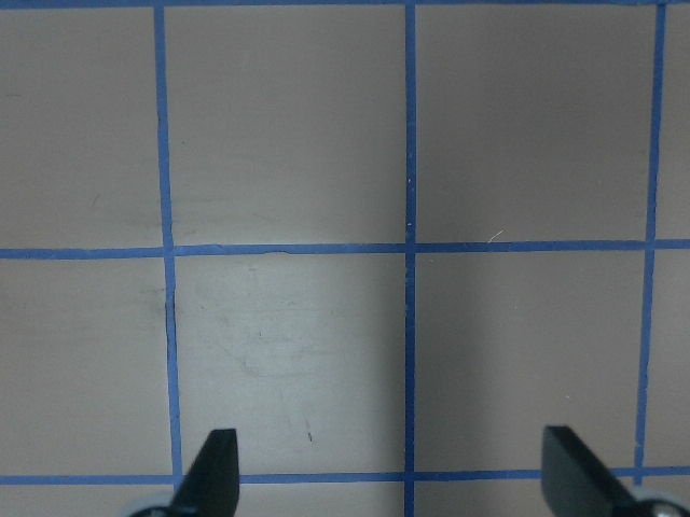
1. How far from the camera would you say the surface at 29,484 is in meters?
0.515 metres
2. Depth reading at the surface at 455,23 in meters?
0.477 metres
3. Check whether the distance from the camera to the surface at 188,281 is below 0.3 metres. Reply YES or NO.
NO
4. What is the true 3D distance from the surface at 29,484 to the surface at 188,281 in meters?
0.273 metres
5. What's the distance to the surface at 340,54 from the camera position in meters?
0.479 metres
